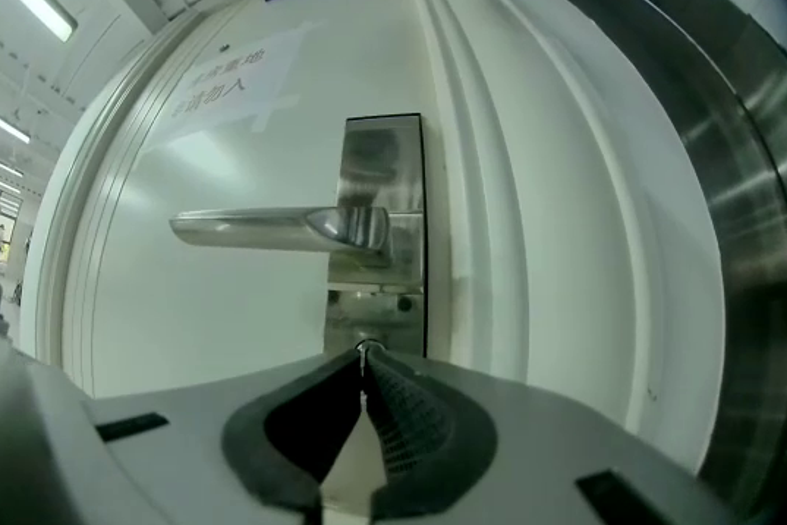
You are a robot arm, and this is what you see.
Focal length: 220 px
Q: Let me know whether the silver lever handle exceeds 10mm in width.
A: yes
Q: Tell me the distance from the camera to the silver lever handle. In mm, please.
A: 97
